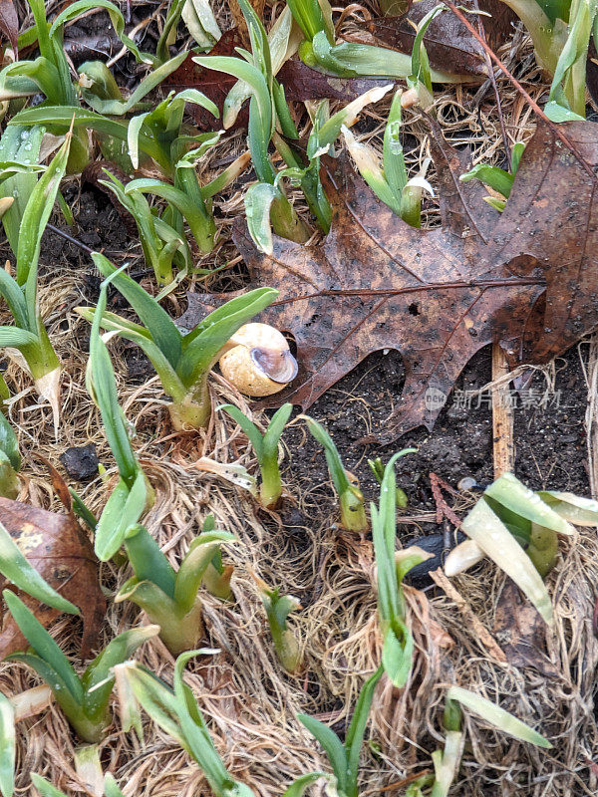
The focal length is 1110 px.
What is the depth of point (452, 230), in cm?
35.6
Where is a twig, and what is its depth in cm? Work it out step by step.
Pixel: (501, 415)
Edge pixels: (498, 343), (504, 472)
Span in pixels = √((504 − 498)² + (472 − 343)²) = 129 px
True span ≈ 4.0 cm
Depth = focal length × true span ÷ span in pixels = 1110 × 4.0 ÷ 129 = 34.4 cm
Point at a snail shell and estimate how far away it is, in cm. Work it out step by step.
Pixel: (258, 361)
Edge pixels: (228, 341), (291, 381)
Span in pixels = √((291 − 228)² + (381 − 341)²) = 75 px
True span ≈ 2.3 cm
Depth = focal length × true span ÷ span in pixels = 1110 × 2.3 ÷ 75 = 34.0 cm
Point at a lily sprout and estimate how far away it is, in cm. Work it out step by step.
Pixel: (174, 346)
Edge pixels: (93, 258), (214, 364)
Span in pixels = √((214 − 93)² + (364 − 258)²) = 161 px
True span ≈ 4.7 cm
Depth = focal length × true span ÷ span in pixels = 1110 × 4.7 ÷ 161 = 32.4 cm
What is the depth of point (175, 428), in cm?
35.1
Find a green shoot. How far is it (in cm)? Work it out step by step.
Pixel: (119, 443)
Edge pixels: (95, 255), (116, 551)
Span in pixels = √((116 − 95)² + (551 − 255)²) = 297 px
True span ≈ 7.8 cm
Depth = focal length × true span ÷ span in pixels = 1110 × 7.8 ÷ 297 = 29.2 cm
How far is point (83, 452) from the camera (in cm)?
35.3
